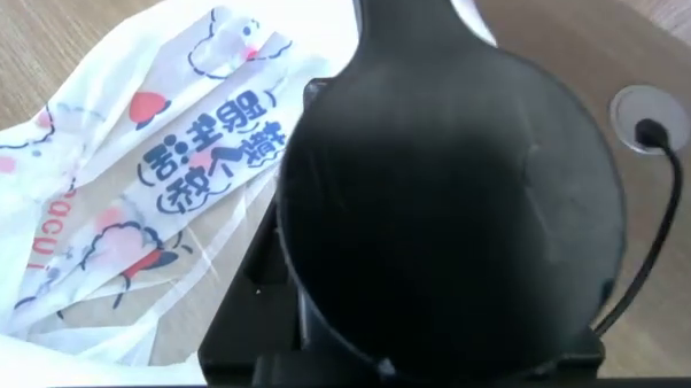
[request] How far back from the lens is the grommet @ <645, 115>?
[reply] ~0.282 m
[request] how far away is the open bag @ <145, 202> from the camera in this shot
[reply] ~0.257 m
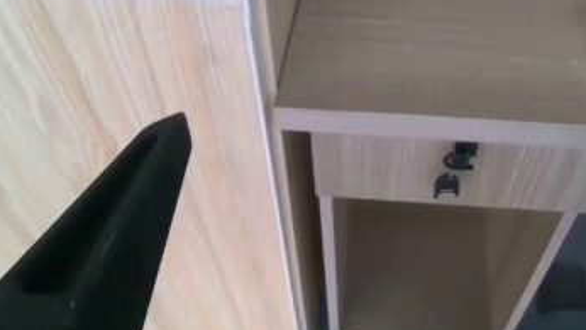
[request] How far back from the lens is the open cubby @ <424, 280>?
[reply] ~1.023 m
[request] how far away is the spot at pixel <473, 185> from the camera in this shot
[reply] ~0.557 m
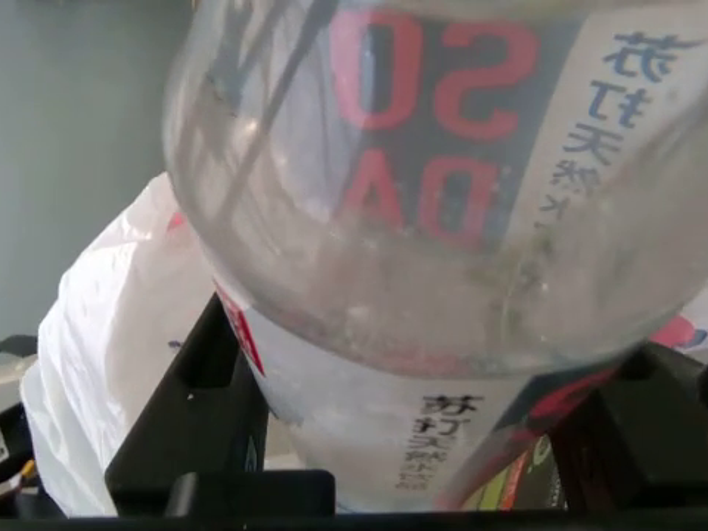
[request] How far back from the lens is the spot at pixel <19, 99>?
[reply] ~1.347 m
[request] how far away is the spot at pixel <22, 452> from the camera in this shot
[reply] ~0.695 m
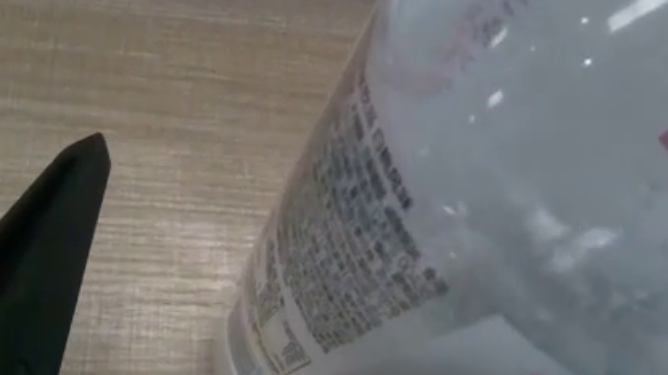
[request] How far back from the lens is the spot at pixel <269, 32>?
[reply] ~0.233 m
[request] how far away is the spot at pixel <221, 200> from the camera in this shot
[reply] ~0.193 m
